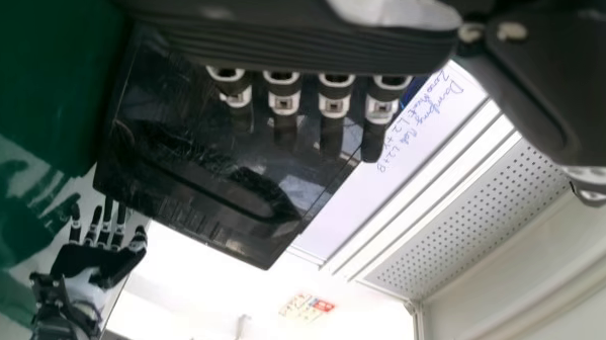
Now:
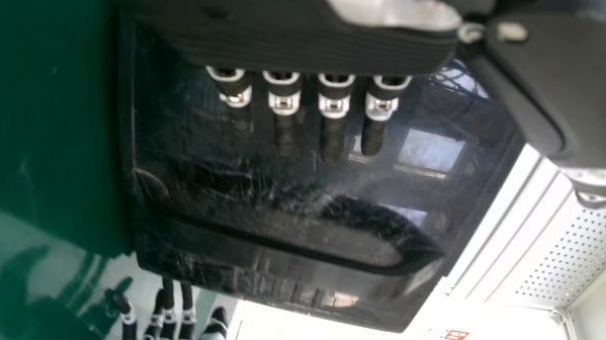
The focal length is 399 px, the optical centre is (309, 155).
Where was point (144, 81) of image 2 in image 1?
[139, 69]
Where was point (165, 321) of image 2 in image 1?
[102, 230]
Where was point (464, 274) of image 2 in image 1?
[337, 252]
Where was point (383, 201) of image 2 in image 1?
[270, 177]
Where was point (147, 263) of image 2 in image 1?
[100, 186]
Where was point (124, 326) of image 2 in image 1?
[72, 229]
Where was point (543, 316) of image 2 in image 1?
[398, 304]
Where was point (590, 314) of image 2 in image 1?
[438, 311]
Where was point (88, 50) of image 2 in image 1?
[109, 42]
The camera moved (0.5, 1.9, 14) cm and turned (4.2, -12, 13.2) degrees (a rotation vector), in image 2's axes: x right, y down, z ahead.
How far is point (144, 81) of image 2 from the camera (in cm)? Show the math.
In image 1: (139, 69)
Lens distortion: too large to triangulate
Depth ~ 21.3 cm
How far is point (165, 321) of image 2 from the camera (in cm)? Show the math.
In image 1: (102, 230)
Lens distortion: too large to triangulate
Depth ~ 32.2 cm
